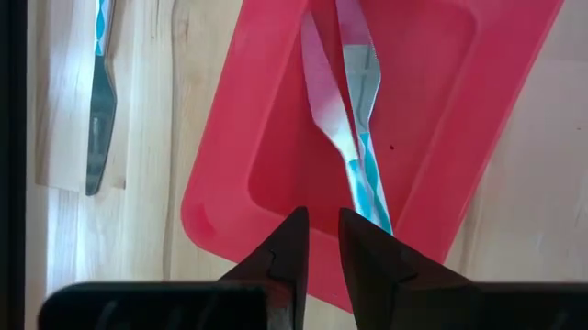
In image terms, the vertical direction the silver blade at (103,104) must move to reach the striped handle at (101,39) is up.
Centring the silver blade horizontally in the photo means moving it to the right.
